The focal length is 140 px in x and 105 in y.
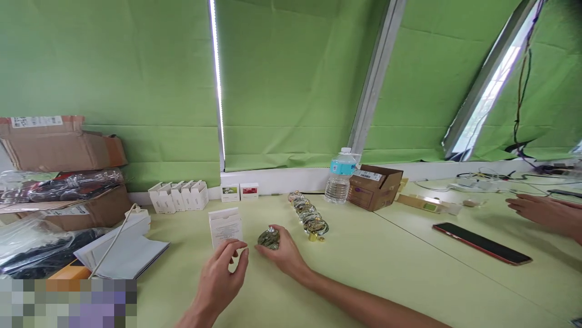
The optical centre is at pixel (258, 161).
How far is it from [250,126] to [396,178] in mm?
659

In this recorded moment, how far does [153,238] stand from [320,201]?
62.8 cm

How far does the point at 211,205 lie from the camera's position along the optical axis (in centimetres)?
60.5

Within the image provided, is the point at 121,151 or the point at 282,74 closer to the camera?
the point at 121,151

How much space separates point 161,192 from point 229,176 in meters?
0.257

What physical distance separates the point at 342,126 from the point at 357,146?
0.167 meters

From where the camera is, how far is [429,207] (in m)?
0.581

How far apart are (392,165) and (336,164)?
62.7 cm

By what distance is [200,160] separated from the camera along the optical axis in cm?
60.0

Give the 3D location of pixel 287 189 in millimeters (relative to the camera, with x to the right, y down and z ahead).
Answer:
(142, 185, 698)

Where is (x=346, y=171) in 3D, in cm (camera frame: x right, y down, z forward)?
(33.6, 5.2, 54.3)

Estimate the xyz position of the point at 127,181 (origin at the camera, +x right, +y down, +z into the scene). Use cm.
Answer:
(-49.9, 10.2, 54.3)

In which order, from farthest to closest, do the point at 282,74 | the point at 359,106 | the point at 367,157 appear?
the point at 367,157
the point at 359,106
the point at 282,74

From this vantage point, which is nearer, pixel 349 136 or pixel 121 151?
pixel 121 151

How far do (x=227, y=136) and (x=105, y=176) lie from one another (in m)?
0.462

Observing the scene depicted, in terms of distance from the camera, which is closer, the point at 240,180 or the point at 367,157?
the point at 240,180

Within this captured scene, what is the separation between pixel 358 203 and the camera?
1.951 feet

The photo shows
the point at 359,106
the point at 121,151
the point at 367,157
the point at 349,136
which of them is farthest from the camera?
the point at 367,157

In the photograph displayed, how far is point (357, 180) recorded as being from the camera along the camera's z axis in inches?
23.20

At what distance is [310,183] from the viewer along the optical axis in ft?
2.357

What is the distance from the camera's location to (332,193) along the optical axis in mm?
616

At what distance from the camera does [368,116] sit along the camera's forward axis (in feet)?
2.316

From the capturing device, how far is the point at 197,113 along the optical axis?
0.551m
